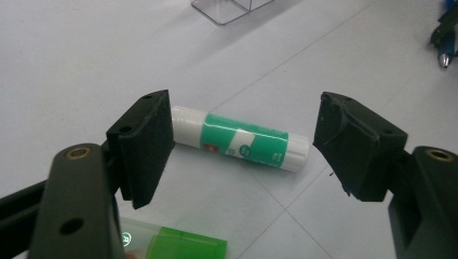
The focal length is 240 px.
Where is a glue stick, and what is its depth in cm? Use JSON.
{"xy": [243, 140], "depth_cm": 15.2}
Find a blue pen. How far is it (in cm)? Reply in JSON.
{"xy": [445, 48], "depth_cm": 23.0}
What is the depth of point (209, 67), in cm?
21.8
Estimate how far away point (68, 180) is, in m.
0.064
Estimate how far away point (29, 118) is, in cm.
18.1
